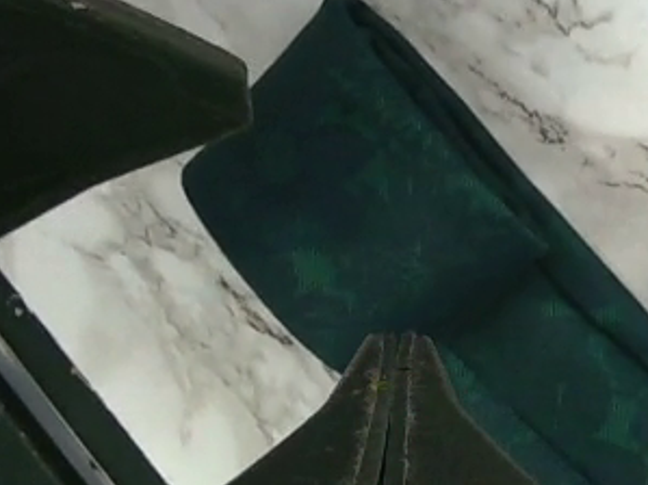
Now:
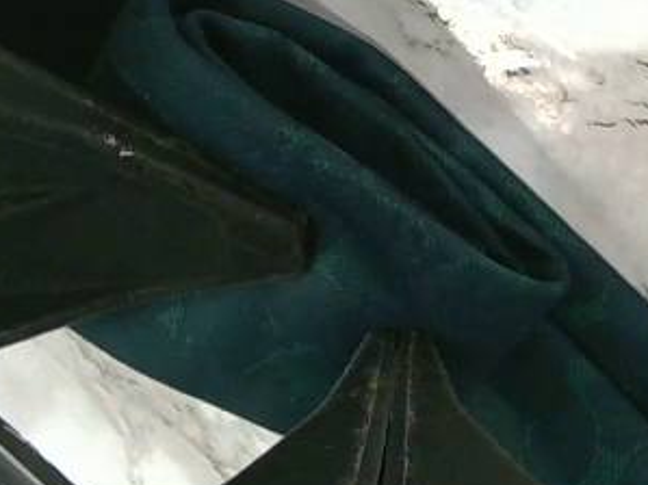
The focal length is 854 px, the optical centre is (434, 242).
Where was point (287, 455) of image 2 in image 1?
on the gripper
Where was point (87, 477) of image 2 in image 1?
[143, 426]
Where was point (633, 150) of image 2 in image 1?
[628, 205]
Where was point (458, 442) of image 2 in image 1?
on the gripper
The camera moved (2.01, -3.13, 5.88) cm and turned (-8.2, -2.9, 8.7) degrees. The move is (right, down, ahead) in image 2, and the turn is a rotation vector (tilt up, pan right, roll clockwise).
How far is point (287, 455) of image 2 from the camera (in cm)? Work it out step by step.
In image 1: it moves with the camera, so can't triangulate
Depth ~ 9.1 cm
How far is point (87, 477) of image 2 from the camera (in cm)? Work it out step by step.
In image 1: (143, 426)
Lens distortion: small
Corrected for the turn = (143, 426) rotated by (8.2, 2.9, -8.7) degrees = (217, 337)
Shift in y = 337 - 477 = -140 px
Pixels from centre = 337 - 242 = 95 px
Depth = (focal length * move down - pixels from centre * move ahead) / shift = (854 * (-3.13) - 95 * 5.88) / (-140) = (-2673.02 - 558.6) / (-140) = -3231.62 / (-140) = 23.1 cm
